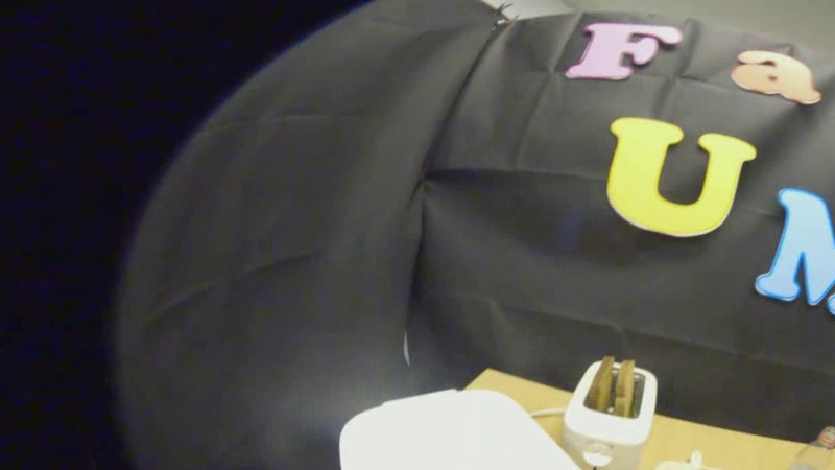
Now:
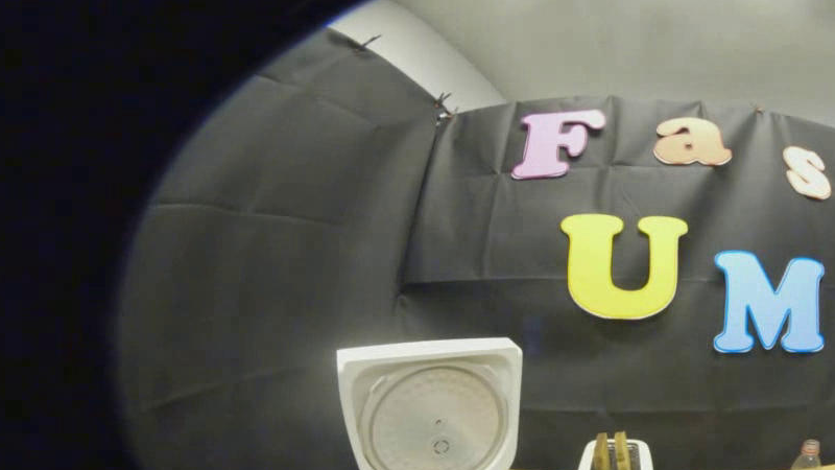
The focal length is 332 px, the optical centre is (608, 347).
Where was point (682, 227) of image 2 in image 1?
[749, 152]
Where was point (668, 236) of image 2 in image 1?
[731, 158]
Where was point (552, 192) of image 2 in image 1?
[608, 95]
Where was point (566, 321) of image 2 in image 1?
[601, 227]
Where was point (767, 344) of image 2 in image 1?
[812, 298]
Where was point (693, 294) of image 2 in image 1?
[747, 224]
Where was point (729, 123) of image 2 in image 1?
[822, 70]
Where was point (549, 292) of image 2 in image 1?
[586, 193]
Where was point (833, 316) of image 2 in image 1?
out of view
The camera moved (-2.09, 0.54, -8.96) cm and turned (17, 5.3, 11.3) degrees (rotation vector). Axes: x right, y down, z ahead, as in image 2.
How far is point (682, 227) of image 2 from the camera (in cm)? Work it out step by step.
Match in image 1: (749, 152)
Lens distortion: too large to triangulate
Depth ≈ 88.6 cm
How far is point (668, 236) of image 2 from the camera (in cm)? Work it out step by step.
Match in image 1: (731, 158)
Lens distortion: too large to triangulate
Depth ≈ 89.0 cm
